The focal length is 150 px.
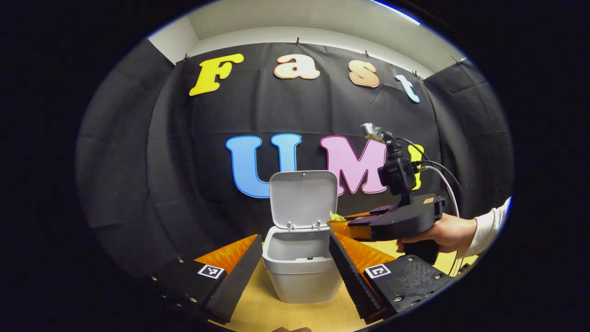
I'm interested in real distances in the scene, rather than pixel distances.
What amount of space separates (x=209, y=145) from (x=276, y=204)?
18.68 inches

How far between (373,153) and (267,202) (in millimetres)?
570

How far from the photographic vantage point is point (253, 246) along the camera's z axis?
124 millimetres

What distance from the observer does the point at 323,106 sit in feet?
2.073

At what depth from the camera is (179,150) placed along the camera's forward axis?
1.949ft

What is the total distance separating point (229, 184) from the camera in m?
0.640

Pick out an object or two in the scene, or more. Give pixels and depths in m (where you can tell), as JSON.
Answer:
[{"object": "light wooden table", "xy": [281, 316]}, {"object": "grey desktop bin", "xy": [302, 272], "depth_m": 0.250}, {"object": "yellow crumpled paper", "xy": [335, 216]}]

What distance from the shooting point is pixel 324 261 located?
24.5 centimetres

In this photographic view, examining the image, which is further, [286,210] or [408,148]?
[408,148]

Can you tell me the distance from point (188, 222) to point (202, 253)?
255 millimetres

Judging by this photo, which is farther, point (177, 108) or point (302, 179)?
point (177, 108)

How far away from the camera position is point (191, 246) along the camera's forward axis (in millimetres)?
625

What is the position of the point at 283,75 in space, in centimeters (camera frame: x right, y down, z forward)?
(-5.7, -54.6, 61.2)

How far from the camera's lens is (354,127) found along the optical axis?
0.635m

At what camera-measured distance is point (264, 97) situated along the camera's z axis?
2.018ft

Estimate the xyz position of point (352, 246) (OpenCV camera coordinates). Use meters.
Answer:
(0.052, 0.078, 0.108)

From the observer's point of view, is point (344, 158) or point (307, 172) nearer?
point (307, 172)

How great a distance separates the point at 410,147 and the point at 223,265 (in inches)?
36.59
